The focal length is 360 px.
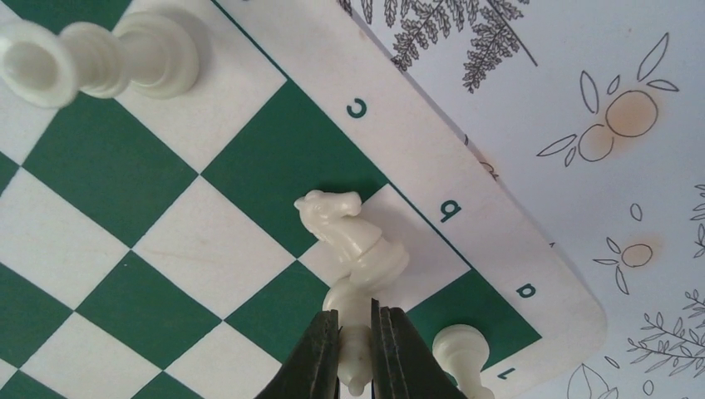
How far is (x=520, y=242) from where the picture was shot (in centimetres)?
10.2

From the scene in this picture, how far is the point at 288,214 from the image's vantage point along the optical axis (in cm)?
10.2

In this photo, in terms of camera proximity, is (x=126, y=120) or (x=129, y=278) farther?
(x=129, y=278)

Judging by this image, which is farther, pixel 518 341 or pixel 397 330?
pixel 518 341

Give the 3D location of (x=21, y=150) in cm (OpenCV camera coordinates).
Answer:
(-9.3, -1.5, 9.9)

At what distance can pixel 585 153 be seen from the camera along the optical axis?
0.092 meters

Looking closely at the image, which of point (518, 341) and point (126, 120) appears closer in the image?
point (126, 120)

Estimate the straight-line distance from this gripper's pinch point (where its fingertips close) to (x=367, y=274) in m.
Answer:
0.015

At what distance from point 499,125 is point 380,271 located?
50 millimetres

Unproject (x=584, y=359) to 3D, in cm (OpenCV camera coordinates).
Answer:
(7.7, 5.3, 11.8)

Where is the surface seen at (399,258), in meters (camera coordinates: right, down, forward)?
(0.013, 0.016, 0.101)

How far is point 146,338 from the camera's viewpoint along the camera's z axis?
0.125 meters

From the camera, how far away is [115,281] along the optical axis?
0.379 ft

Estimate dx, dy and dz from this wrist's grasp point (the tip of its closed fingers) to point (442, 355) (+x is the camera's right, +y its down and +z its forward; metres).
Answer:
(0.026, 0.015, 0.018)

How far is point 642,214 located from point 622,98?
3.4 centimetres

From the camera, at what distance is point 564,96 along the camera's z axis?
8.7cm

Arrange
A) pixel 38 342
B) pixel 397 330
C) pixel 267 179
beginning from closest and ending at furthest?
pixel 397 330 → pixel 267 179 → pixel 38 342

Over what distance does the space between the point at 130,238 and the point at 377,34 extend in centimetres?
9.3

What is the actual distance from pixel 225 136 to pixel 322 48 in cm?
3.4

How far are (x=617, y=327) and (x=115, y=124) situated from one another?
0.162 metres

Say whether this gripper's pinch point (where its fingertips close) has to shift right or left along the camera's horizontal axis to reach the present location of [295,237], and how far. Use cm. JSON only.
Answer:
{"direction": "left", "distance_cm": 1.9}

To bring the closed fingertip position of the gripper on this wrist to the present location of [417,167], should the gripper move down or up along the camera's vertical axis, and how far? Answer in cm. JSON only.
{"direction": "up", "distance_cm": 4.3}

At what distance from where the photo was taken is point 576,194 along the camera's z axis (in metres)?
0.097

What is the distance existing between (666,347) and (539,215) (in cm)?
6.9

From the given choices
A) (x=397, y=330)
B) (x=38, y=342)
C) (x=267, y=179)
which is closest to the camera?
(x=397, y=330)

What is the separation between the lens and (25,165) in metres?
0.101

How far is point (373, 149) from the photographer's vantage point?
94 millimetres
